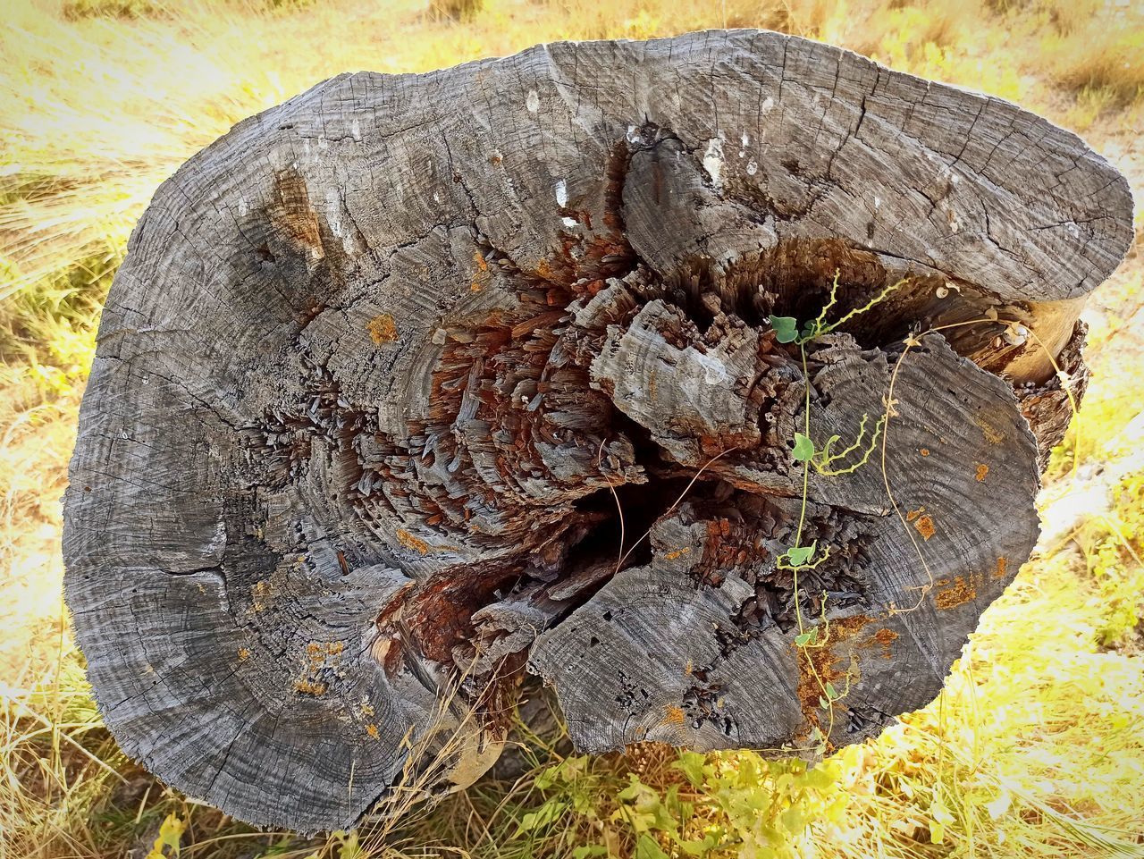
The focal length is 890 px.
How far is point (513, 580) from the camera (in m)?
0.77
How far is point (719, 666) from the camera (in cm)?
65.2
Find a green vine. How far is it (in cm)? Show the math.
Position in the image: (825, 469)
Endpoints: (818, 747), (836, 270)
Apparent size = √((836 − 818)² + (747 − 270)²) = 477 px
Real size ≈ 32.0 cm
Depth = focal length × real size / apparent size = 890 × 32.0 / 477 = 59.7 cm
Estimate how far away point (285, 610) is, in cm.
67.2
